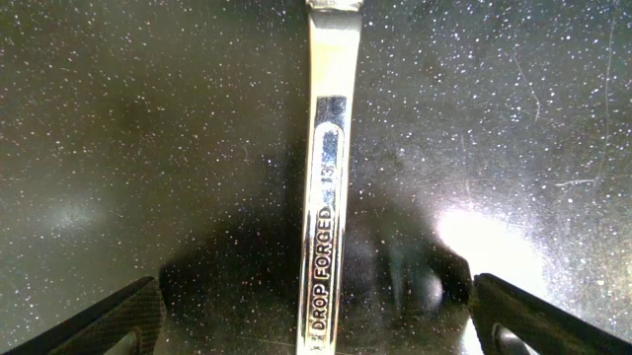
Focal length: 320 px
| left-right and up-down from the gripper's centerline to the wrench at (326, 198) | 0 cm right / 3 cm up |
